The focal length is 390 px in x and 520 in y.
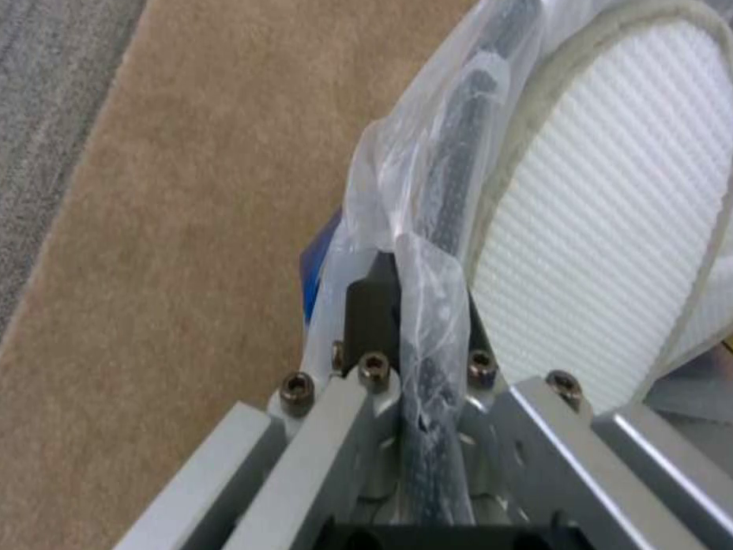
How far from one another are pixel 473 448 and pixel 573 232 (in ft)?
0.323

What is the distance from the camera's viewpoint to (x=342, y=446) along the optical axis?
2.89 inches

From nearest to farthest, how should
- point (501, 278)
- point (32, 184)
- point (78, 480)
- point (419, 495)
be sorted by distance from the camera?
point (419, 495) < point (501, 278) < point (78, 480) < point (32, 184)

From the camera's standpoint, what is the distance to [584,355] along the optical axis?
7.29 inches

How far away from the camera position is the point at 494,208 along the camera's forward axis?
0.146m

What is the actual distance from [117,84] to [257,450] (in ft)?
1.662

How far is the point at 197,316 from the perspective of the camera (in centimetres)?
40.7

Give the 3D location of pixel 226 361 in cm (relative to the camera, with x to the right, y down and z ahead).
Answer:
(-14.7, 6.8, 40.3)

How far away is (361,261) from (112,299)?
0.359m

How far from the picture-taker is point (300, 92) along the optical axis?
0.536 m

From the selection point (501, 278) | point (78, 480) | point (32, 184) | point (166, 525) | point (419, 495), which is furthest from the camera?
point (32, 184)

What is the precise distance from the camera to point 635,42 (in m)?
0.138

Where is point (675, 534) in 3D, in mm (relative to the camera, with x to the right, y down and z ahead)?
(45, 29, 56)

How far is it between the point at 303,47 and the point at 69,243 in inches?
14.14

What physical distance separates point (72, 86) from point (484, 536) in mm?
560

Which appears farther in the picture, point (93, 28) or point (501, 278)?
point (93, 28)

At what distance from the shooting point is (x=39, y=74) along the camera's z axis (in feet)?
1.425

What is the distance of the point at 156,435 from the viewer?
14.35 inches

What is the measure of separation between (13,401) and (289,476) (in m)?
0.411

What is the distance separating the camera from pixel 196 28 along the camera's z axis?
51.9 centimetres

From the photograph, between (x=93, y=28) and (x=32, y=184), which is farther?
(x=93, y=28)

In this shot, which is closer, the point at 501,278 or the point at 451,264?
the point at 451,264

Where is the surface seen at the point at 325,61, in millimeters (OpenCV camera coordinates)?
(-62, -242, 578)
